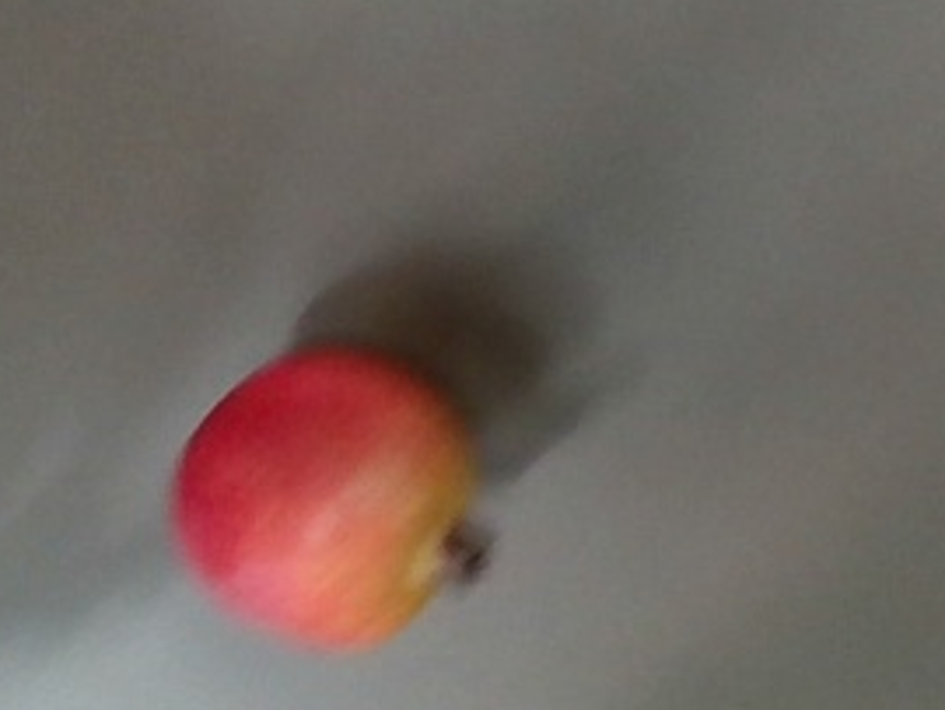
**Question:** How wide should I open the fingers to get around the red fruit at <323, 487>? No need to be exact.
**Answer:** ~78 mm

